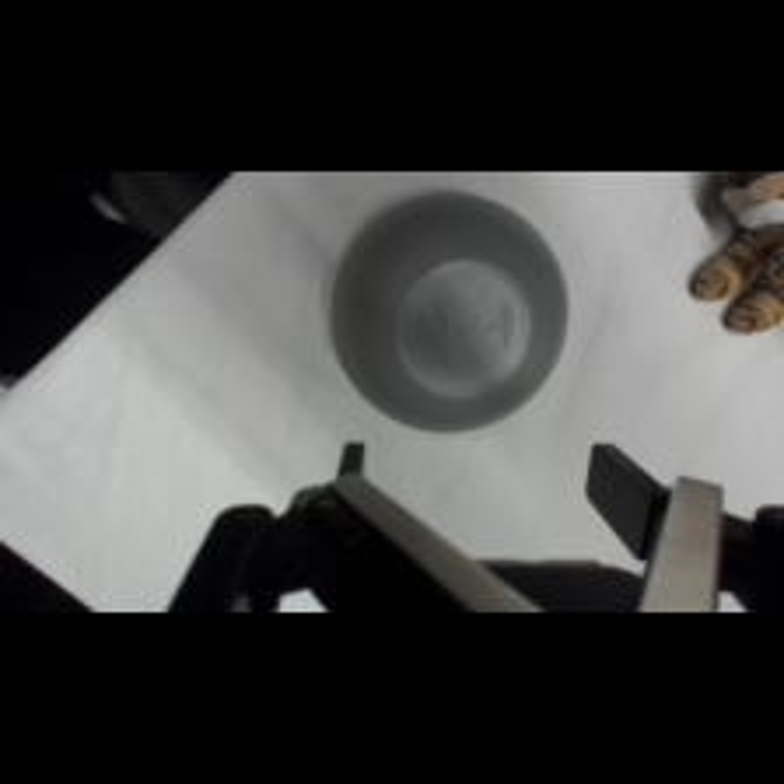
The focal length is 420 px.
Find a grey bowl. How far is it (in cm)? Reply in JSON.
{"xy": [449, 313], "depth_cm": 26.2}
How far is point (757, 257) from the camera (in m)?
0.295
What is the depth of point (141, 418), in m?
0.333
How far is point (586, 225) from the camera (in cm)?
30.5
